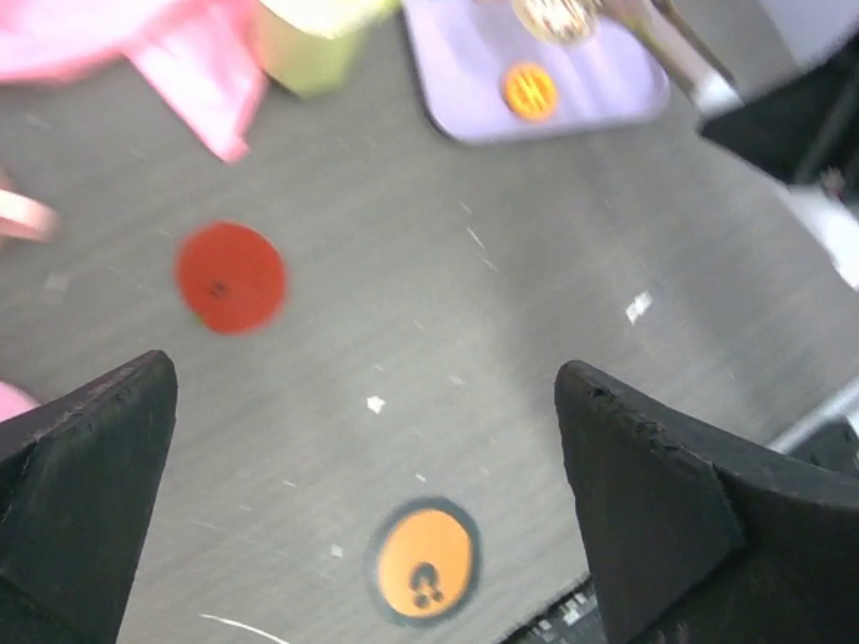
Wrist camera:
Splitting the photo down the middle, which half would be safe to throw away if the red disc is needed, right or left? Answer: right
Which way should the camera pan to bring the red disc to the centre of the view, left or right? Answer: left
